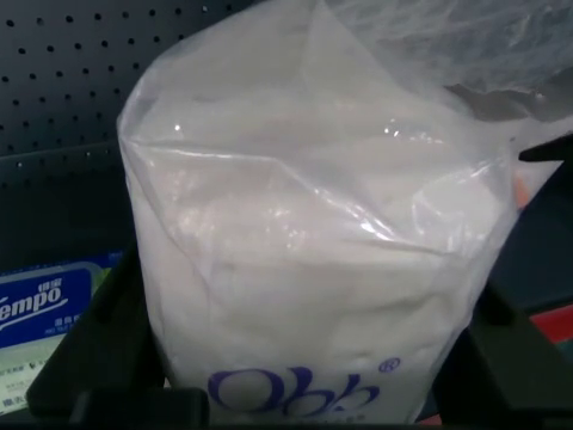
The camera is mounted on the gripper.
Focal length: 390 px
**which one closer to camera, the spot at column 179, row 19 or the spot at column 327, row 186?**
Going with the spot at column 327, row 186.

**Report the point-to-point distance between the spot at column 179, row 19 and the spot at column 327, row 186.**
Best guess: 387 millimetres.

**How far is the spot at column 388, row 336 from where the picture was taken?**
77 millimetres or so.

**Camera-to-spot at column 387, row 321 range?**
75 millimetres.

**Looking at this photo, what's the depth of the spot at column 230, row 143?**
I'd say 71 millimetres.

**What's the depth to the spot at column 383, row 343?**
Roughly 78 millimetres.

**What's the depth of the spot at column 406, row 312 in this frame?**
75 millimetres or so.

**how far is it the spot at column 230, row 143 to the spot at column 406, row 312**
About 45 millimetres apart.

